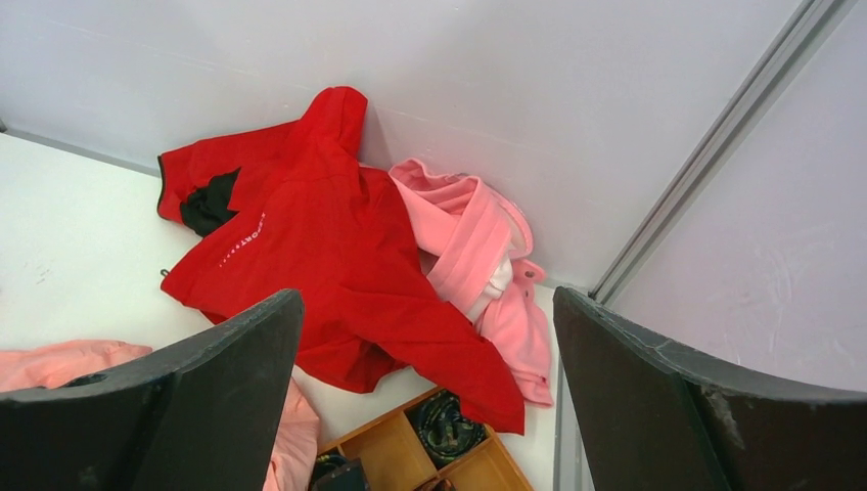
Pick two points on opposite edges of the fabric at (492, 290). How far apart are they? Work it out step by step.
Real size ≈ 32.5 cm
Edges: (450, 175), (534, 402)
Size in the image = √((534 - 450)² + (402 - 175)²) = 242 px
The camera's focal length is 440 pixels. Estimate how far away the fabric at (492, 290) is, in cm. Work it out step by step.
Distance from the camera = focal length × real size / size in the image = 440 × 32.5 / 242 = 59.1 cm
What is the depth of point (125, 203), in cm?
75.8
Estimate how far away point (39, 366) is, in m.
0.485
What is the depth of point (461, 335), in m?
0.495
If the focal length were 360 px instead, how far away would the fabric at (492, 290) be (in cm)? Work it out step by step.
Distance from the camera = focal length × real size / size in the image = 360 × 32.5 / 242 = 48.3 cm
